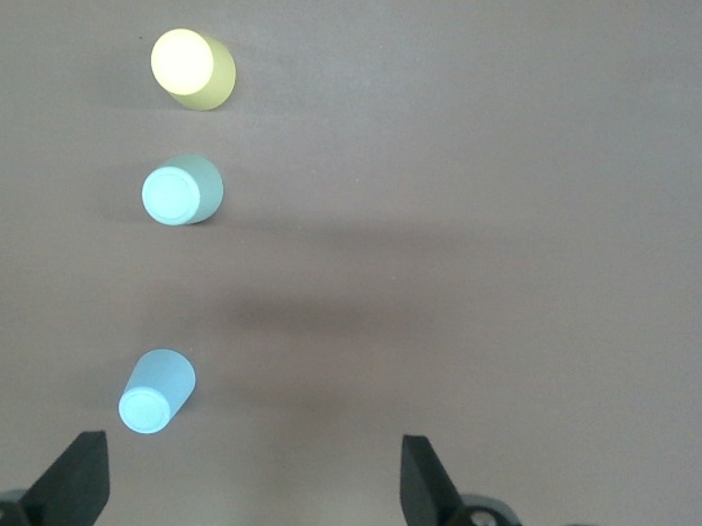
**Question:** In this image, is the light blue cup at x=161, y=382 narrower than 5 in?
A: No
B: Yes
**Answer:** B

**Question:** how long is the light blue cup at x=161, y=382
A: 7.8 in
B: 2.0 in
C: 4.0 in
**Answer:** C

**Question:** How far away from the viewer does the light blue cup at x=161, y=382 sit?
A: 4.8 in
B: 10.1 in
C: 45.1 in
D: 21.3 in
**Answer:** D

